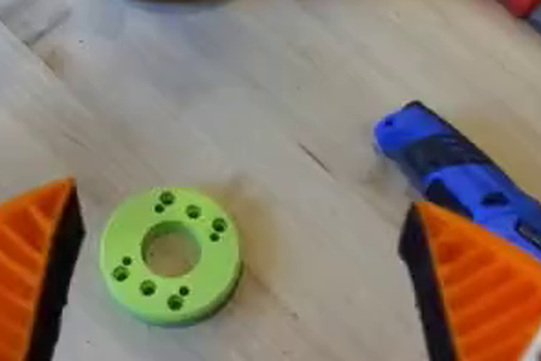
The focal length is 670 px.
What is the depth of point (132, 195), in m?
0.46
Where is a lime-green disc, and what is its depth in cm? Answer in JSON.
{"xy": [164, 301], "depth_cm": 40.7}
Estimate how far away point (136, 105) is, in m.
0.49
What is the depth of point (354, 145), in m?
0.48
